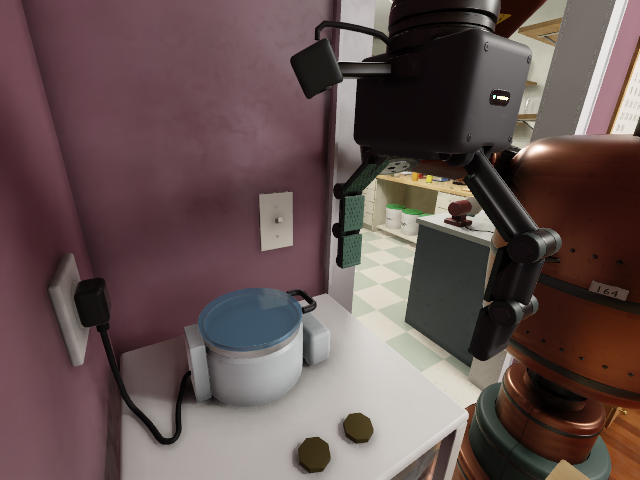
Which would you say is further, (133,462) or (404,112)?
(133,462)

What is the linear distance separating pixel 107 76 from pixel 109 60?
0.78 inches

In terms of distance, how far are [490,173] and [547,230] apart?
0.140ft

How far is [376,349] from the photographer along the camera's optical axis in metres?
0.478

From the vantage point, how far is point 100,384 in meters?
0.366

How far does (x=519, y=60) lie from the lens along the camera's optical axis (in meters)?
0.161

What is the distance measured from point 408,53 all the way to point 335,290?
58.3 cm

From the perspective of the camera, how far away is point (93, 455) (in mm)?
286

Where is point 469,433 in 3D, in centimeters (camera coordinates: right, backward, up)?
(45.5, -89.8, -58.9)

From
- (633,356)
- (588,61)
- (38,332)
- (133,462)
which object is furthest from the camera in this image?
(588,61)

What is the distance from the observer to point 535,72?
2.742m

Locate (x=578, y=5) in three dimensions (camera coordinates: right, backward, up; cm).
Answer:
(92.2, -105.2, 83.6)

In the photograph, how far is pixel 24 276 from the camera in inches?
8.15

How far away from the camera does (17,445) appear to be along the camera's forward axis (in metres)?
0.159

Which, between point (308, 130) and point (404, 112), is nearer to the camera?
point (404, 112)

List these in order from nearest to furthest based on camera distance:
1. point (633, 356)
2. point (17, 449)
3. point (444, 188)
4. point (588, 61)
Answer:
point (17, 449), point (633, 356), point (588, 61), point (444, 188)

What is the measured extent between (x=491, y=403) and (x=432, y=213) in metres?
3.325

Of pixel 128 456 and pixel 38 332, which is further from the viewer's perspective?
pixel 128 456

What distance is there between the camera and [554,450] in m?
0.694

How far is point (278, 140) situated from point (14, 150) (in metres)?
0.361

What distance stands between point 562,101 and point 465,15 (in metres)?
1.360

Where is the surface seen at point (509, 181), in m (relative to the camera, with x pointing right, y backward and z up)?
(0.412, -0.641, 0.127)

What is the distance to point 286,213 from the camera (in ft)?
1.913
